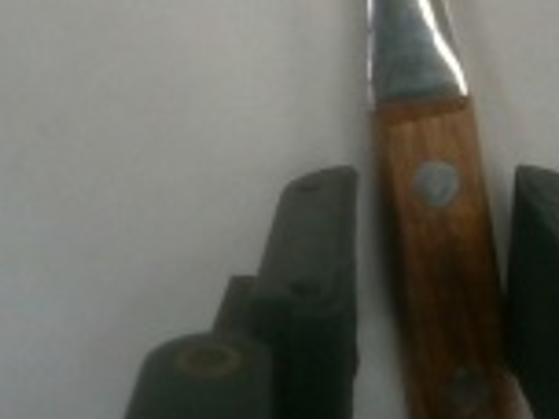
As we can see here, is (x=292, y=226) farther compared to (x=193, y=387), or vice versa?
(x=292, y=226)

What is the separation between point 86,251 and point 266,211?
26mm

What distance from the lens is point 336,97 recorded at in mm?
112

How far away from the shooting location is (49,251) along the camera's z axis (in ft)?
0.39

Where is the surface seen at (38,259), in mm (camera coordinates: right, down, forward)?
(-34, 7, 118)

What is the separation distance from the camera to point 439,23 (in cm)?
9.4

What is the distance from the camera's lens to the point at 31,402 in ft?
0.40

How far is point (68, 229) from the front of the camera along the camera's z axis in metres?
0.12

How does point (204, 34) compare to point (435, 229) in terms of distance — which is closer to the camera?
point (435, 229)

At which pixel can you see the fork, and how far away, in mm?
(432, 288), 86 mm

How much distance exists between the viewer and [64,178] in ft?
0.38

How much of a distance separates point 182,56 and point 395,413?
59 millimetres

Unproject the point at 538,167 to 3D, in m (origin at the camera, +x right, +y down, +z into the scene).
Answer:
(0.036, -0.006, 0.109)

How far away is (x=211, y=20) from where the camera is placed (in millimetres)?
113

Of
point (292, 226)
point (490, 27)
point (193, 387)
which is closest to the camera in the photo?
point (193, 387)

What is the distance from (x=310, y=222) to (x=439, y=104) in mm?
19

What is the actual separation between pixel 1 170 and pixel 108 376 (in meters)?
0.03

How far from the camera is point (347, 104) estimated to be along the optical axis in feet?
0.37
